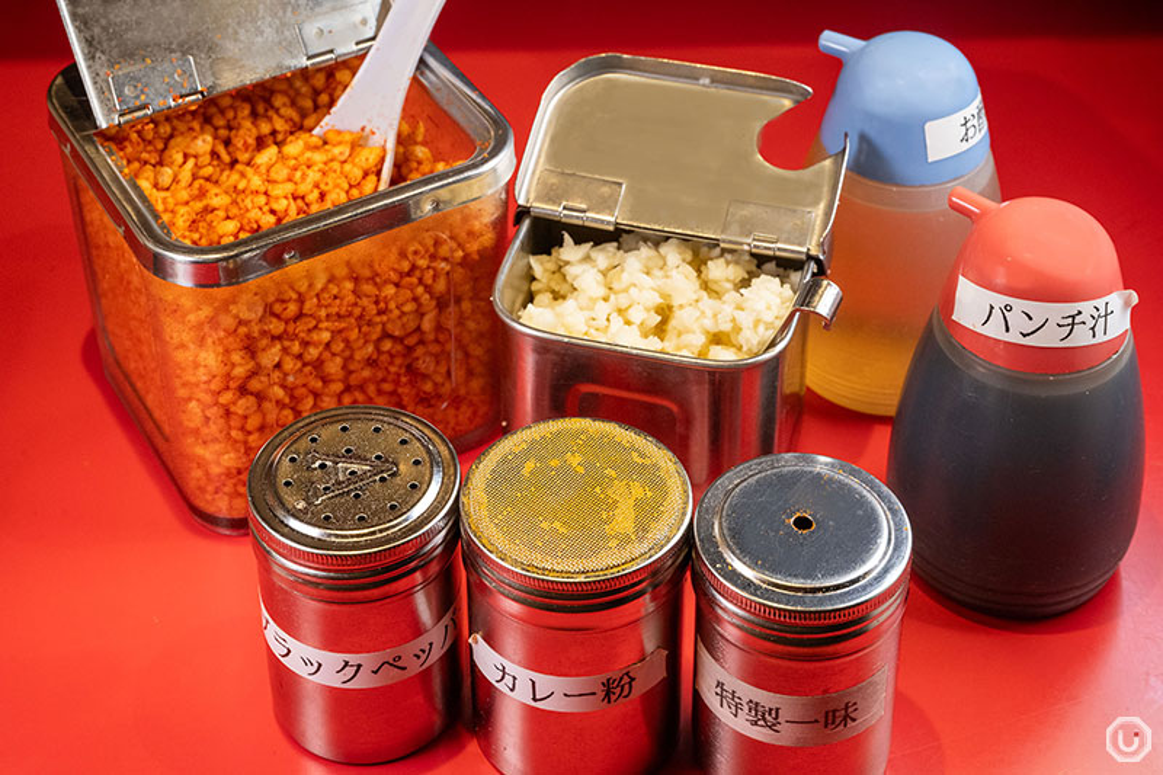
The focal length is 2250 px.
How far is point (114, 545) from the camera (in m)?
0.660
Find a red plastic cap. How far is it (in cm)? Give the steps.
Location: (1035, 285)
Edges: (950, 205), (1115, 352)
Size in pixels = sqrt((1115 - 950)^2 + (352 - 205)^2) = 221 px
True size ≈ 5.7 cm
Depth = focal length * true size / size in pixels = 2250 * 5.7 / 221 = 58.0 cm
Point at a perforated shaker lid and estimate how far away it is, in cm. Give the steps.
Location: (804, 541)
Edges: (697, 521), (909, 559)
Size in pixels = sqrt((909 - 697)^2 + (559 - 521)^2) = 215 px
True size ≈ 5.2 cm
Depth = focal length * true size / size in pixels = 2250 * 5.2 / 215 = 54.4 cm
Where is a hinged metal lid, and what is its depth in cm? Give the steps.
Location: (676, 156)
Edges: (534, 124), (836, 194)
Size in pixels = sqrt((836 - 534)^2 + (194 - 124)^2) = 310 px
True size ≈ 9.3 cm
Depth = focal length * true size / size in pixels = 2250 * 9.3 / 310 = 67.5 cm
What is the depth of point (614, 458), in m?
0.567
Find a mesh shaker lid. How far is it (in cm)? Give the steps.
Location: (574, 505)
Edges: (461, 508), (688, 502)
Size in pixels = sqrt((688 - 461)^2 + (508 - 502)^2) = 227 px
True size ≈ 5.6 cm
Depth = focal length * true size / size in pixels = 2250 * 5.6 / 227 = 55.5 cm
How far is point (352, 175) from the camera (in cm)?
65.0
